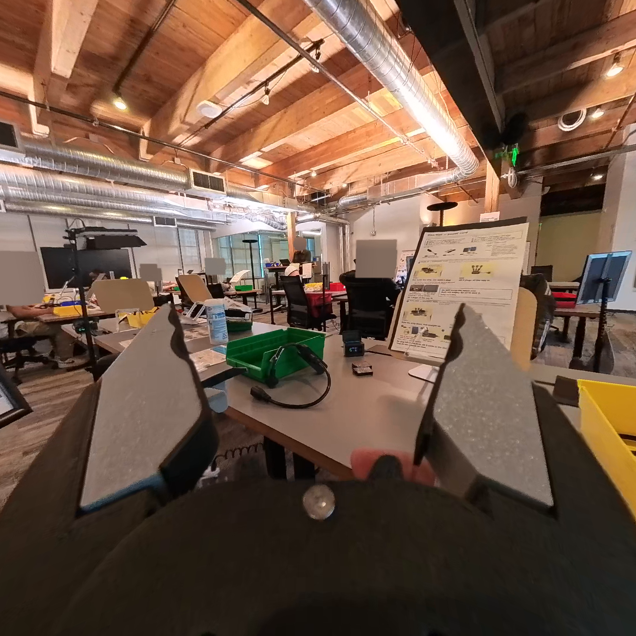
How far off is the instruction sheet at (461,285) from whoever took this picture? Answer in a sentence. Answer: The depth is 0.75 metres.
Assess if pixel (335,402) is at a larger distance from the camera than pixel (228,144). Return a boolean. Answer: false
Which is further into the scene, the yellow bin at (606,437) or pixel (163,457)? Answer in a sentence. Answer: The yellow bin at (606,437), it's more distant.
Which is the far one, pixel (262,56) or pixel (608,440)? Answer in a sentence. Answer: Pixel (262,56) is deeper.
distance pixel (80,134) and the instruction sheet at (461,285)
Tell me briefly. Answer: ~5.74 metres
